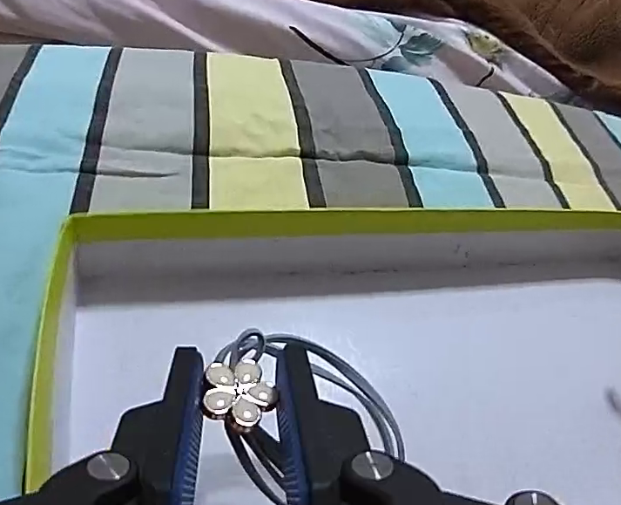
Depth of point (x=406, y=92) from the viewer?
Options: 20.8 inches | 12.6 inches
12.6 inches
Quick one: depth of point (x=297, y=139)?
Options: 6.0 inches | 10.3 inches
10.3 inches
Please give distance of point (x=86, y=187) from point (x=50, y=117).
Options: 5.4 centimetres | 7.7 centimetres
5.4 centimetres
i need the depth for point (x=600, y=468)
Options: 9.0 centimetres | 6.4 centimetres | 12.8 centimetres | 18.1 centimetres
18.1 centimetres
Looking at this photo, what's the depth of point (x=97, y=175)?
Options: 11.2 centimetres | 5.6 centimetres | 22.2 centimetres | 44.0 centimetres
22.2 centimetres
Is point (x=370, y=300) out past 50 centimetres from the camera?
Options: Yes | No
No
